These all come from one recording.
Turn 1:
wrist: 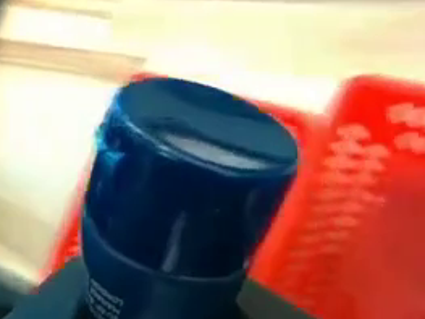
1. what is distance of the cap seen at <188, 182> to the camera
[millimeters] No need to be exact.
~66 mm
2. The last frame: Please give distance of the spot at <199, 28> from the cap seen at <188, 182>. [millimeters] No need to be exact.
~305 mm
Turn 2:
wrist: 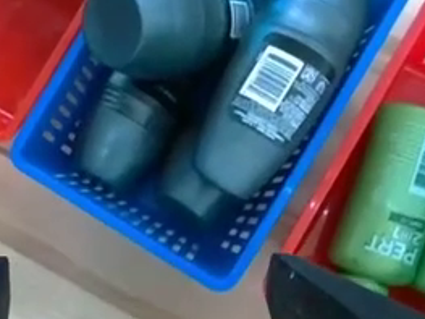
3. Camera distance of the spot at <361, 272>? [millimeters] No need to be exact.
~250 mm
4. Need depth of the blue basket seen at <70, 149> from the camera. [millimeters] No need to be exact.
~252 mm
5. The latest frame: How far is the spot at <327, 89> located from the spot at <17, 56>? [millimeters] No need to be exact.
~170 mm
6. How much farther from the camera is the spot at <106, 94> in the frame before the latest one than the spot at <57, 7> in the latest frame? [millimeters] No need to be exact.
88 mm
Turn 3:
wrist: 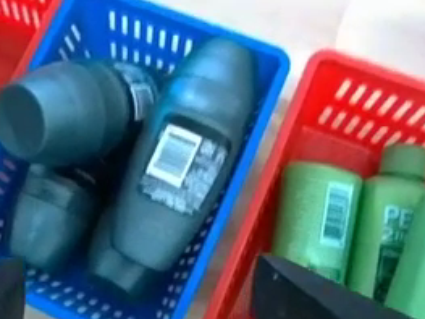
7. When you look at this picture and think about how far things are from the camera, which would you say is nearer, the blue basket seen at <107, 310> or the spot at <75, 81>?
the spot at <75, 81>
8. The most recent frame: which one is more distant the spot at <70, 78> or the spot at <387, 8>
the spot at <387, 8>
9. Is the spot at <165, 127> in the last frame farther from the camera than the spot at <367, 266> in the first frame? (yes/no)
no
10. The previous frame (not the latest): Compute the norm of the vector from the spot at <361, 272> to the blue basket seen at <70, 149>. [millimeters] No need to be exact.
~146 mm
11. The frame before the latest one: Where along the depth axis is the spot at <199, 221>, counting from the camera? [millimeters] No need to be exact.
~235 mm
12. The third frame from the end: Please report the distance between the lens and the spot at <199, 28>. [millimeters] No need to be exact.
~357 mm
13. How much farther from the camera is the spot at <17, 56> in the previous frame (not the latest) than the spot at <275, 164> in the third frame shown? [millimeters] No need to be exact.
49 mm
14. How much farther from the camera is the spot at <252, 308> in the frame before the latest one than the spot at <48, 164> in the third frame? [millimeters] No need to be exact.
61 mm
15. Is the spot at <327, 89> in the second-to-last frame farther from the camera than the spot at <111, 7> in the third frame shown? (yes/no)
no
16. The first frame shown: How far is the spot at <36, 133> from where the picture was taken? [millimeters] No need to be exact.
~408 mm
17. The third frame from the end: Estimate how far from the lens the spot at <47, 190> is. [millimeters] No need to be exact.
~384 mm
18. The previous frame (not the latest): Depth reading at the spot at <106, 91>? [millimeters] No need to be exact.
~242 mm
